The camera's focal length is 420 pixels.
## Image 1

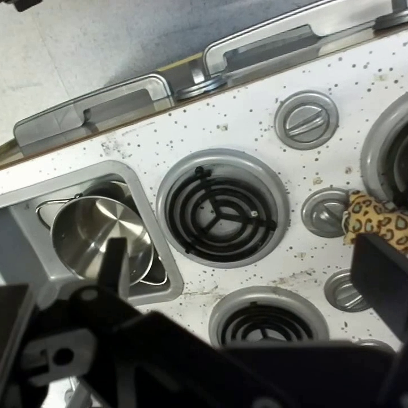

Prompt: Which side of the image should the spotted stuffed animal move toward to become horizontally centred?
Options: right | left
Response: left

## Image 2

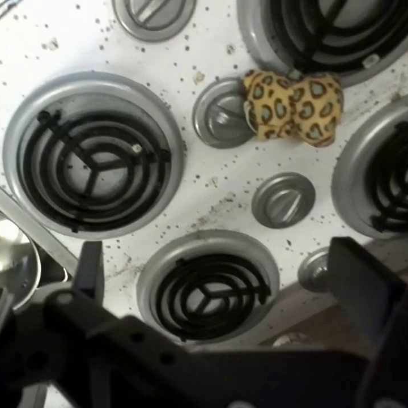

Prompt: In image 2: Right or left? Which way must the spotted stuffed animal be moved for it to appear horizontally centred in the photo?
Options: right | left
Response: left

